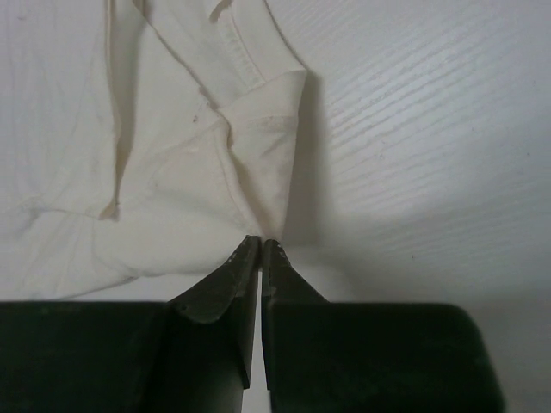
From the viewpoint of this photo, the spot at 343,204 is 0.170 m away.
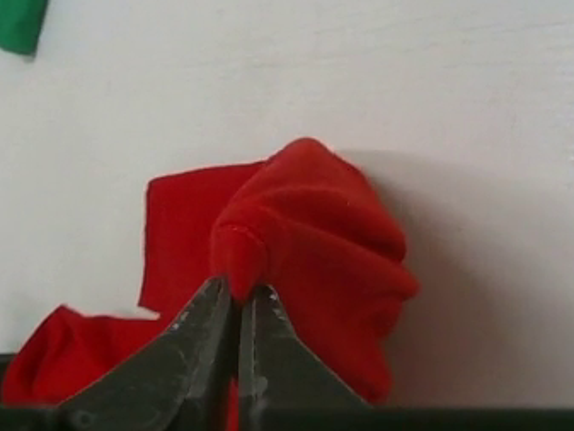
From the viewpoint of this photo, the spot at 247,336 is 0.113 m away.
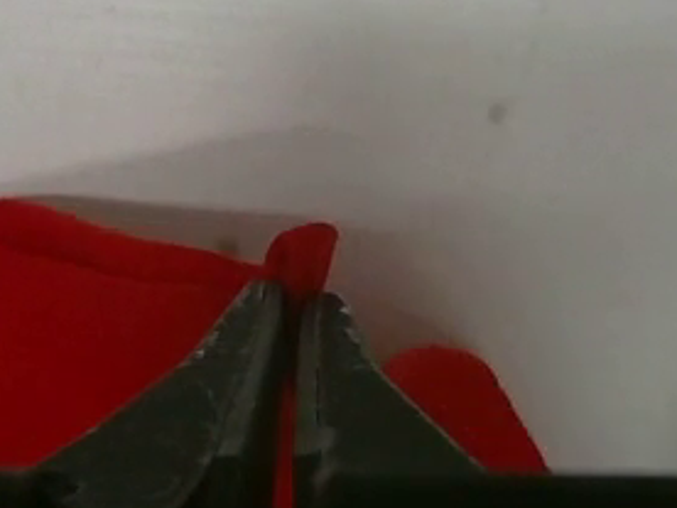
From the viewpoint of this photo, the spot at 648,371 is 0.247 m away.
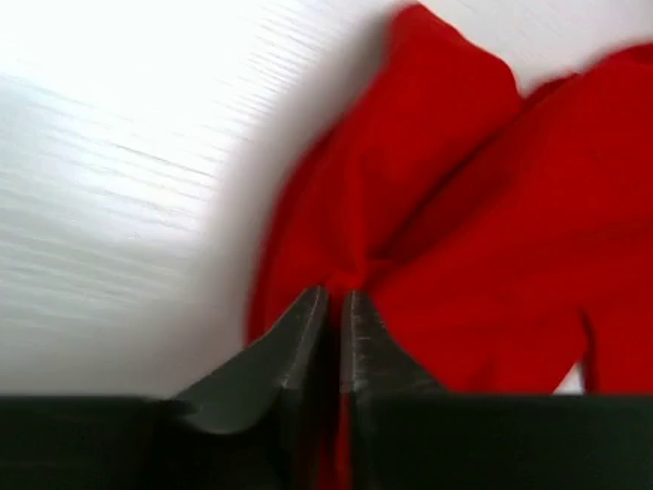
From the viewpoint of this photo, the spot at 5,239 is 0.165 m away.
